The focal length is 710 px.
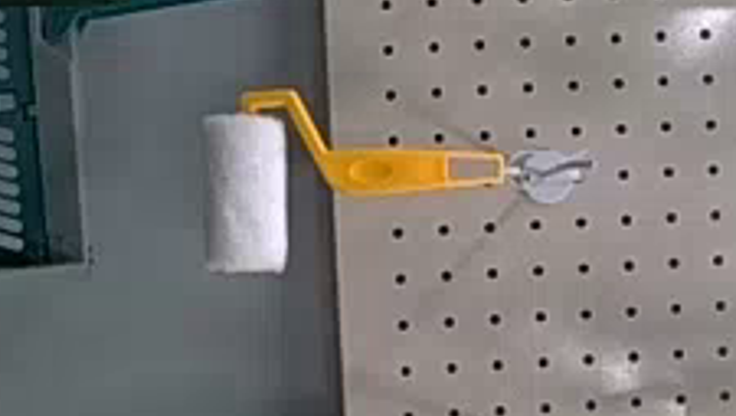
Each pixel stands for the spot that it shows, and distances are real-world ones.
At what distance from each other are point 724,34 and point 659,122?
7.1cm

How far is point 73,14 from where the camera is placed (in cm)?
36.8

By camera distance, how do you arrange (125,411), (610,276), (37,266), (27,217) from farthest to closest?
(125,411)
(610,276)
(27,217)
(37,266)

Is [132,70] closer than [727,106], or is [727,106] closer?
[727,106]

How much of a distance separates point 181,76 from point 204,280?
13.9cm

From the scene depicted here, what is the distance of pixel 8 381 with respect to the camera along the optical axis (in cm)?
51.1

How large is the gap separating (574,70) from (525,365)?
190 millimetres

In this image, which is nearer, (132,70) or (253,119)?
(253,119)

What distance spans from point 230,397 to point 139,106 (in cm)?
20.8

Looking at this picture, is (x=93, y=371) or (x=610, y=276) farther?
(x=93, y=371)

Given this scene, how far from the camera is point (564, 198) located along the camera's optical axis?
0.438 m

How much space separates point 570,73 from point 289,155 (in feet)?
0.639

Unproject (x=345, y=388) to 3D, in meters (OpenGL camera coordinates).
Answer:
(-0.013, -0.114, -0.445)

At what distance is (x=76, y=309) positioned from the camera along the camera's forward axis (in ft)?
1.665

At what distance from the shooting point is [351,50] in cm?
46.3

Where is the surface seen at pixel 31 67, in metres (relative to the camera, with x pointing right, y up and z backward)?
(-0.160, 0.067, -0.371)

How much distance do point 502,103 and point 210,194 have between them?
18.9 cm

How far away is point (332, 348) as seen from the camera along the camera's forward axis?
48.4 cm

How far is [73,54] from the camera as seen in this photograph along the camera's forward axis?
0.371 meters

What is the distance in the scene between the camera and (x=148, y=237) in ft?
1.655

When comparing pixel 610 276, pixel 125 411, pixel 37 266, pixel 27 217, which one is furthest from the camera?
pixel 125 411

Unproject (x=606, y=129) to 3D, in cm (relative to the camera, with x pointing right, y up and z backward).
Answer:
(15.2, 5.0, -43.8)

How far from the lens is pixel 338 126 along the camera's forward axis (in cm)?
46.0
